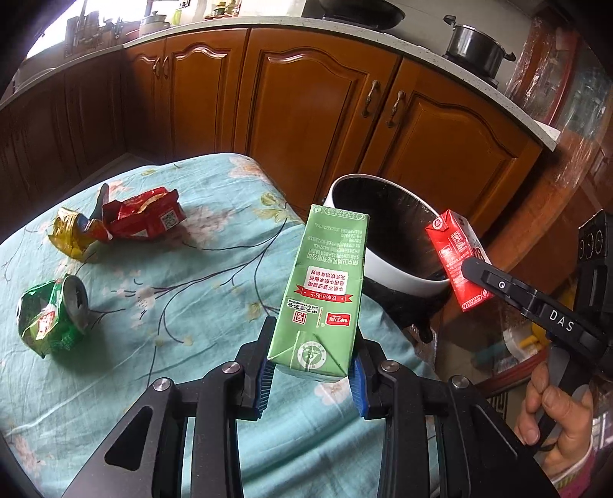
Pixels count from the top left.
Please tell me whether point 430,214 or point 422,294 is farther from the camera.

Point 430,214 sits farther back.

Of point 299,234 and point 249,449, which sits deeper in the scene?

The more distant is point 299,234.

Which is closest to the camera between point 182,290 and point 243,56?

Point 182,290 is closest.

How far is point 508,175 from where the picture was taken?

Depth: 46 centimetres.

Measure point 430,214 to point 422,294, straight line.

Close to 16 centimetres.

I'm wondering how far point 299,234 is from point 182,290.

That's roughly 13 centimetres.

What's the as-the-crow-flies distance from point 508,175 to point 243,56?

Straight line: 84 centimetres.

